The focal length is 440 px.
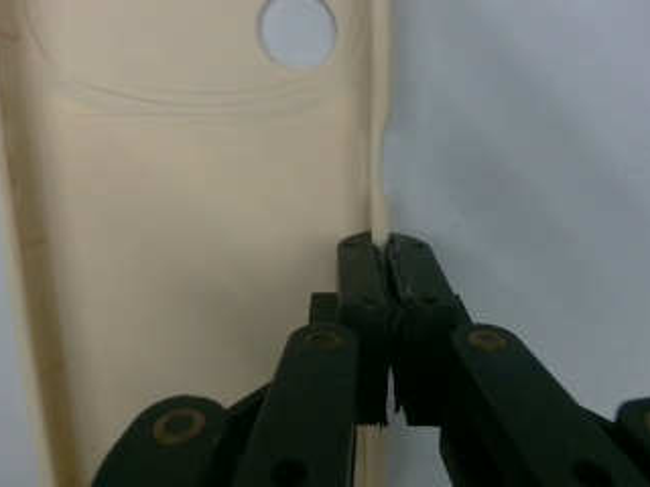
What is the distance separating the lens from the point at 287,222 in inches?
3.72

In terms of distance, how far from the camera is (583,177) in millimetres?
110

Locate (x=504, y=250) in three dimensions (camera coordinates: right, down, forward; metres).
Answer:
(0.047, 0.002, 0.112)

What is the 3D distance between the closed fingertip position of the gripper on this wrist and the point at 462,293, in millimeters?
23

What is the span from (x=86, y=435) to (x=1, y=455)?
32 millimetres

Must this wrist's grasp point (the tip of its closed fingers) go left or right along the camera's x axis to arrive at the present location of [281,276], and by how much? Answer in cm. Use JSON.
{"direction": "left", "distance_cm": 2.3}

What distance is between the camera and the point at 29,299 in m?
0.096

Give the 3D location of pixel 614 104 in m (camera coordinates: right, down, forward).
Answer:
(0.072, -0.035, 0.107)

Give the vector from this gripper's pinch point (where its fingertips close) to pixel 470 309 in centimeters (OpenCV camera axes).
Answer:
(2.5, 1.1, 0.3)

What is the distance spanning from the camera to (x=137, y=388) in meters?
0.102

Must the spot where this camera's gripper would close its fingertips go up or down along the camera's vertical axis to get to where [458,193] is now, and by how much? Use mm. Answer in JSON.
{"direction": "up", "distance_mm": 19}

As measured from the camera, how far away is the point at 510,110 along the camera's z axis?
10.6 centimetres

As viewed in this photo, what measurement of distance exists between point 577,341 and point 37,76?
142 millimetres

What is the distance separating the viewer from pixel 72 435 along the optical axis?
0.104m

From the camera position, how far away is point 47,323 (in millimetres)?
98

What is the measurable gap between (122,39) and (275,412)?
0.247 feet

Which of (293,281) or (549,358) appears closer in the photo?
(293,281)

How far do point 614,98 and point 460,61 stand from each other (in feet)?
0.134

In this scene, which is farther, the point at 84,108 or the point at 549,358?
the point at 549,358

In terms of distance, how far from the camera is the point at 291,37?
88 mm

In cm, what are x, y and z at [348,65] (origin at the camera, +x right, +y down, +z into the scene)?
(0.5, -3.6, 8.8)

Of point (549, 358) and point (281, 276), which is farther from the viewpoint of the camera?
point (549, 358)

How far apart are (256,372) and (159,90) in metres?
0.064

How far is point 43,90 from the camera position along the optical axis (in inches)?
3.45

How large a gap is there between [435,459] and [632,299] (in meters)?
0.070
